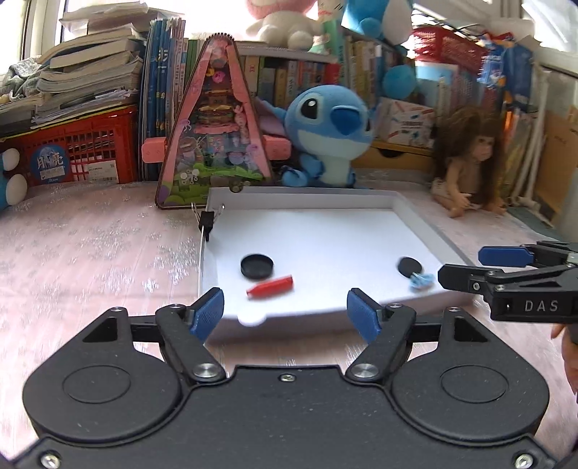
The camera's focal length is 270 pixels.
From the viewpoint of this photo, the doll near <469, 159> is 18.4 in away.
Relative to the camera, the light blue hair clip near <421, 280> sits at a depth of 10.6 in.
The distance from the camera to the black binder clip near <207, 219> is 11.2 in.
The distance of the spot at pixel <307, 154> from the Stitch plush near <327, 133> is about 2.0 in.
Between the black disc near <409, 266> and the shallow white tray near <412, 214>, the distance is 4.8 in.
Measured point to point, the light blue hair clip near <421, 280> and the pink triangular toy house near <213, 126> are 12.9 in apart.
